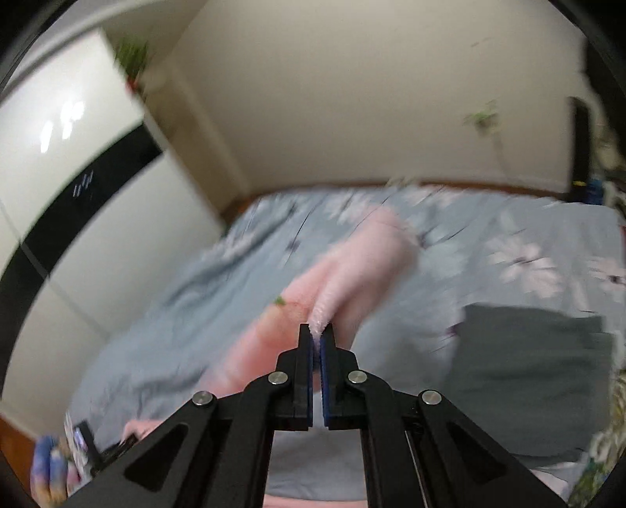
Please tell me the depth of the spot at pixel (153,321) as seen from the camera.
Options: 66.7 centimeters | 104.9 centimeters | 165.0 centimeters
66.7 centimeters
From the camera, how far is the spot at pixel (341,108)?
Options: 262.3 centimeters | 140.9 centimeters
140.9 centimeters
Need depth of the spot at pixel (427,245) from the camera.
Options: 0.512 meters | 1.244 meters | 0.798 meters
0.512 meters
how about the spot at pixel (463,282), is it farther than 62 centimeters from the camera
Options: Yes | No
No
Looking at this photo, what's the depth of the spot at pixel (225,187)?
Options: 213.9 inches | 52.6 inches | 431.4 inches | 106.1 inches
106.1 inches
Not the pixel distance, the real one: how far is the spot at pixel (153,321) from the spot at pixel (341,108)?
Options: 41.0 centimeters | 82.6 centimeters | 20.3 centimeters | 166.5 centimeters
166.5 centimeters
